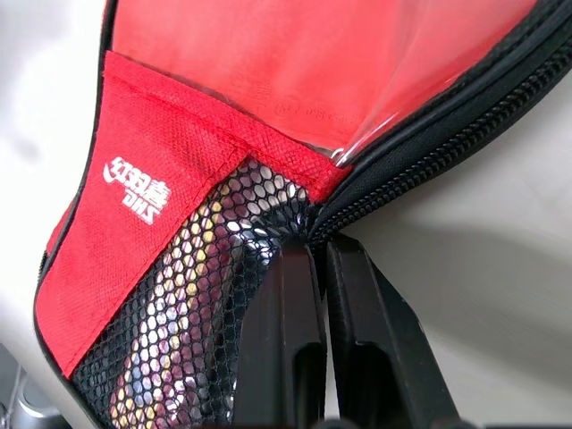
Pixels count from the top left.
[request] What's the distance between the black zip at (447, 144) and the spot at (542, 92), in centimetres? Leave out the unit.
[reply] 1.8
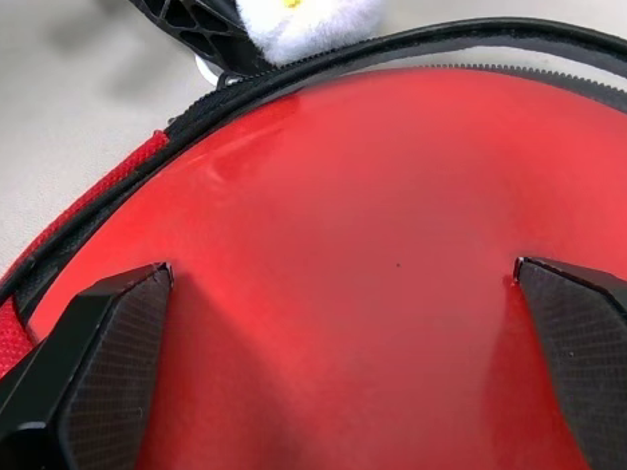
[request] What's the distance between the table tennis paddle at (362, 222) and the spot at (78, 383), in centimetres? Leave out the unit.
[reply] 6.3
